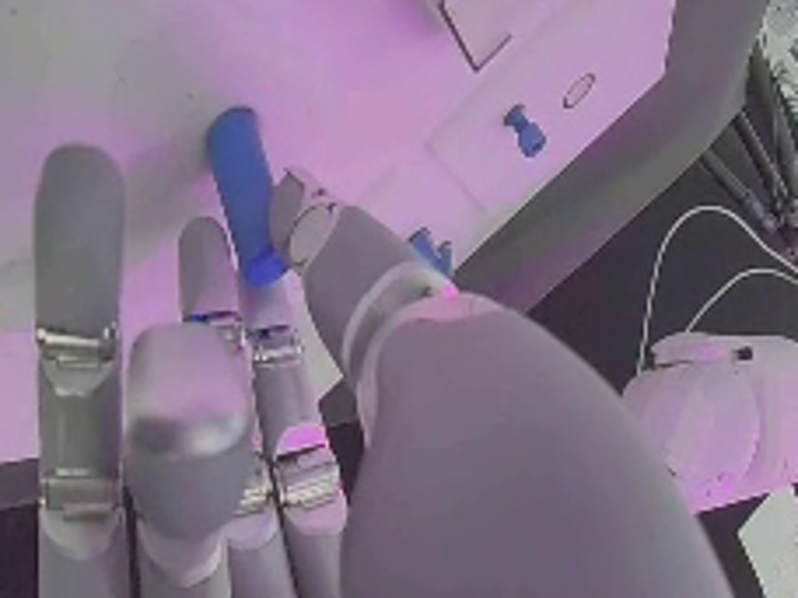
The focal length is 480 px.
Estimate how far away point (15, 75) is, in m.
0.08
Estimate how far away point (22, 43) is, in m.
0.08
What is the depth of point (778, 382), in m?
0.29
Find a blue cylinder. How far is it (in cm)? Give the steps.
Position in the image: (232, 145)
Opposite edges: (227, 114), (266, 281)
Span in the image = sqrt((266 - 227)^2 + (281 - 114)^2) = 171 px
Physical span: about 4.2 cm
Distance from the camera = focal length * physical span / span in the image = 480 * 4.2 / 171 = 11.8 cm
